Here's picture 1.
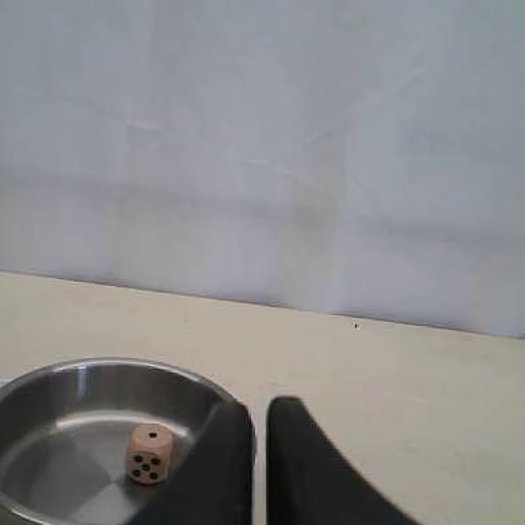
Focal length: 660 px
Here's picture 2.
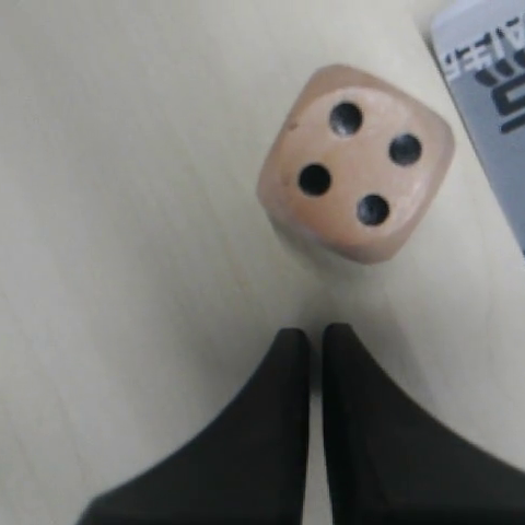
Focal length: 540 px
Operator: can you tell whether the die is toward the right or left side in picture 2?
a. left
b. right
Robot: b
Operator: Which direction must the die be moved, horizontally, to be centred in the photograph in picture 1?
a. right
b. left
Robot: a
